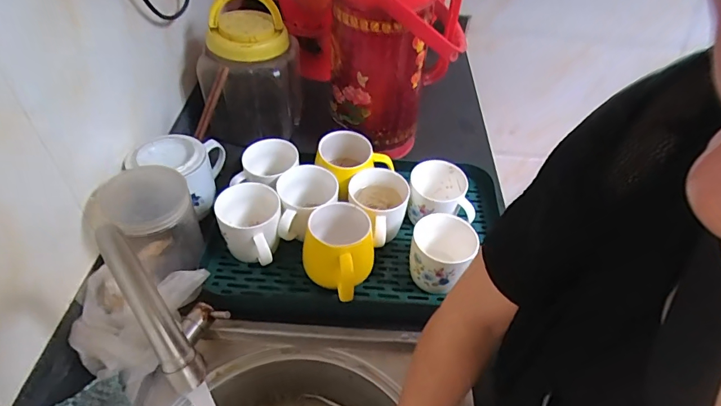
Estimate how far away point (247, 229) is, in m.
0.55
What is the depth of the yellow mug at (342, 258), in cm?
57.5
